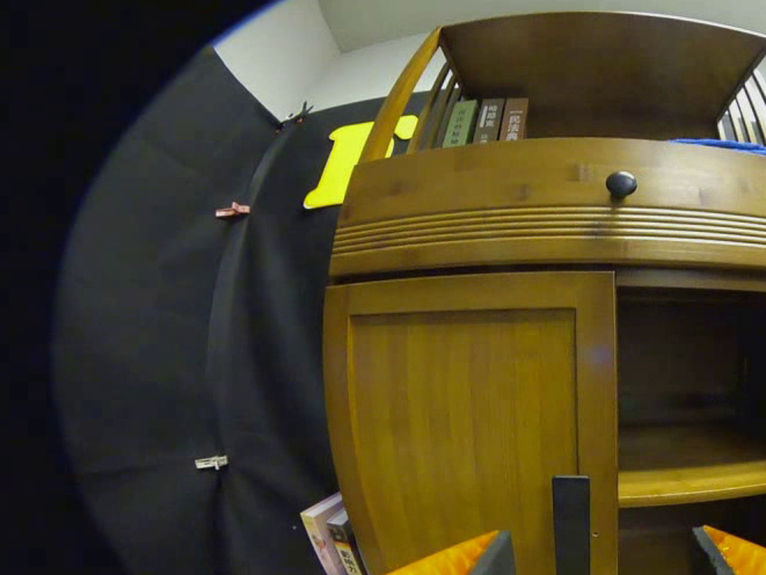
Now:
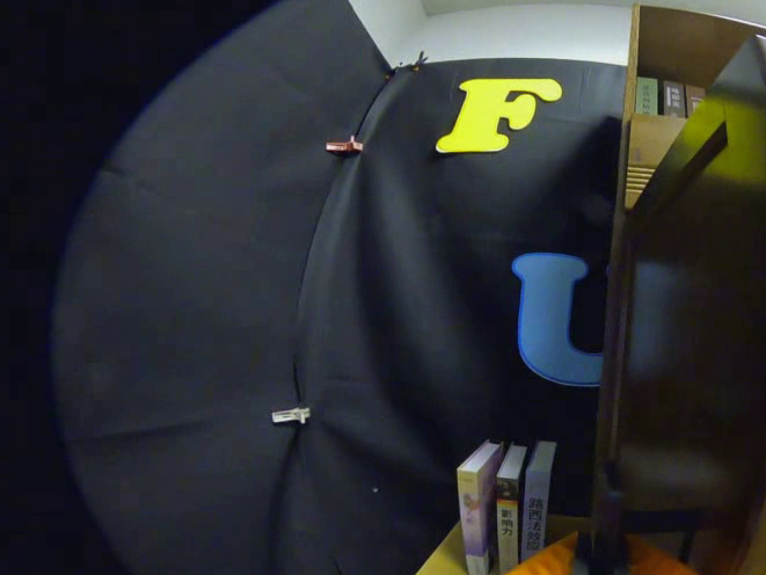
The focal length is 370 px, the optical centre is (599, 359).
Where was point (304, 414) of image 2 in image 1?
[221, 461]
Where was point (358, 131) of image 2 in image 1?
[246, 193]
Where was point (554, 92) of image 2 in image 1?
[410, 128]
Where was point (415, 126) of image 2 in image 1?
[291, 183]
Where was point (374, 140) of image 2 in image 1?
[259, 201]
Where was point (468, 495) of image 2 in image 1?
[315, 536]
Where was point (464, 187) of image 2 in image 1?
[325, 240]
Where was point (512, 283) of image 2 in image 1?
hidden
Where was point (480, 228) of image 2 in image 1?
hidden
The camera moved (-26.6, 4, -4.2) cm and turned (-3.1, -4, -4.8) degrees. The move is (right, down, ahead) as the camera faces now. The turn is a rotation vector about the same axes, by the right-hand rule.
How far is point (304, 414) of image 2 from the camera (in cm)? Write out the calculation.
Match in image 1: (221, 461)
Lens distortion: too large to triangulate
Depth ≈ 63.1 cm
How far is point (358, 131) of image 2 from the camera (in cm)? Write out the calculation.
Match in image 1: (246, 193)
Lens distortion: too large to triangulate
Depth ≈ 62.4 cm
